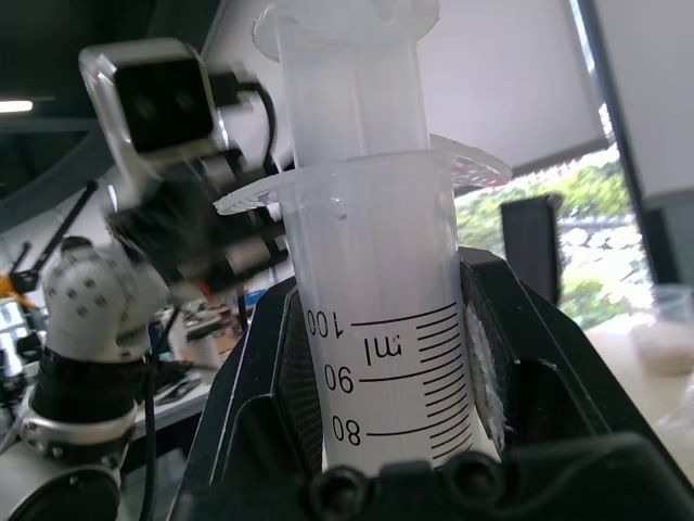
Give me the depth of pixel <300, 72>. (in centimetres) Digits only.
8.2
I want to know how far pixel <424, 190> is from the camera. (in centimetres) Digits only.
7.8
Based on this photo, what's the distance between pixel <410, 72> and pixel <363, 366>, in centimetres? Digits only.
5.7
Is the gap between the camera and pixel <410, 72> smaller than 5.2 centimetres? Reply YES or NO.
NO
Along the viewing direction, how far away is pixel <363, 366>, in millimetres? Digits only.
79
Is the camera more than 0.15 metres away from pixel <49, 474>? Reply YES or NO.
YES
